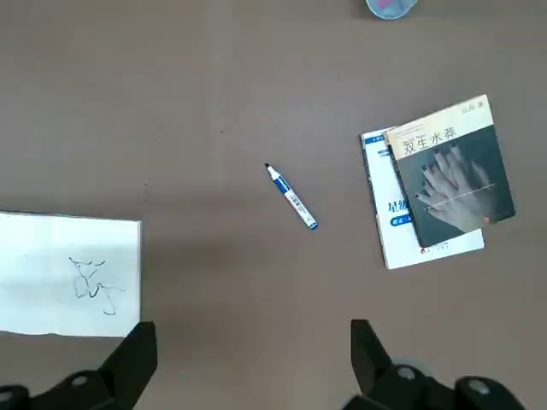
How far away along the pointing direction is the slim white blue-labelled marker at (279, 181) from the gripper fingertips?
40.0 cm.
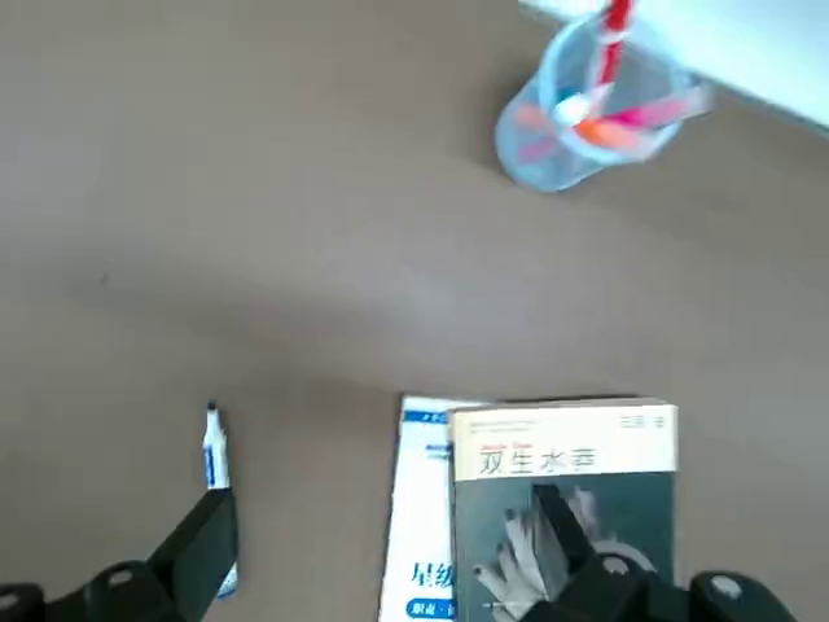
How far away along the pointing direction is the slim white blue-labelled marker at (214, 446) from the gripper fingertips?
19.4 cm.
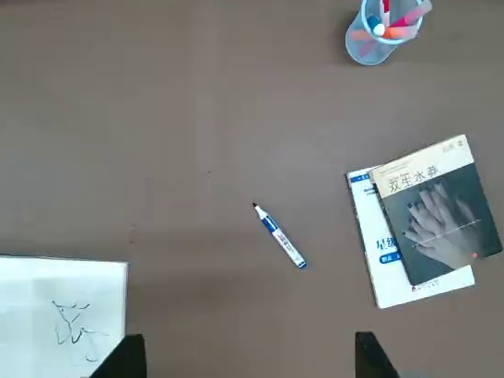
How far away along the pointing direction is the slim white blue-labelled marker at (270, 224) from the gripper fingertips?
43.8 cm.
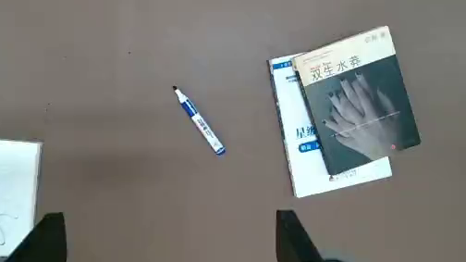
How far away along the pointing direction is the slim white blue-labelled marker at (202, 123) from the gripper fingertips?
42.7 cm.
